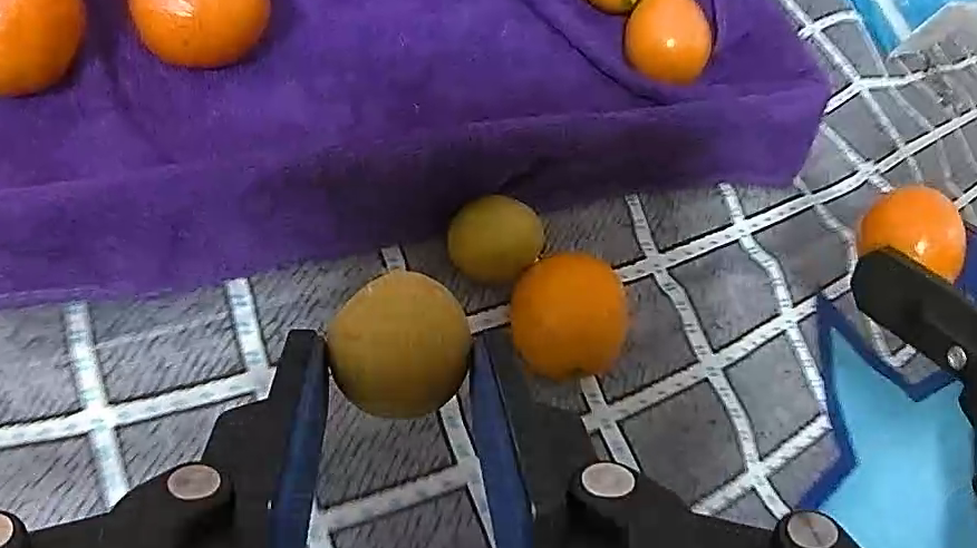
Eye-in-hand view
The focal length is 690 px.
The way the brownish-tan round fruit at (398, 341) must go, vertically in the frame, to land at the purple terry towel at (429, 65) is up.
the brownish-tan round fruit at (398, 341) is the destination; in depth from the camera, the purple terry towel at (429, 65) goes closer
